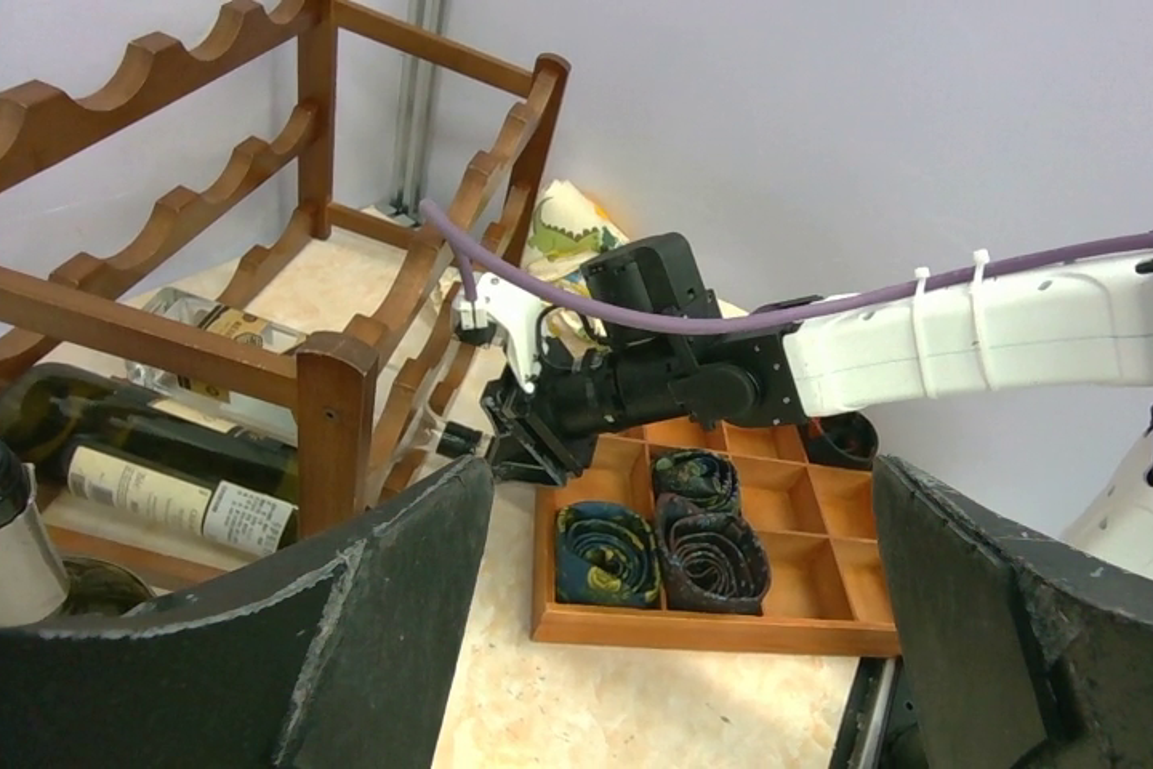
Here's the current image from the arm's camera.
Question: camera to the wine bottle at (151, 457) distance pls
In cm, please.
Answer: 43.1 cm

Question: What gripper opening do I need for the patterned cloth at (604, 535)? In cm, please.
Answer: 7.8 cm

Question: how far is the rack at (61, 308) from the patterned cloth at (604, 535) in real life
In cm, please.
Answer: 35.3 cm

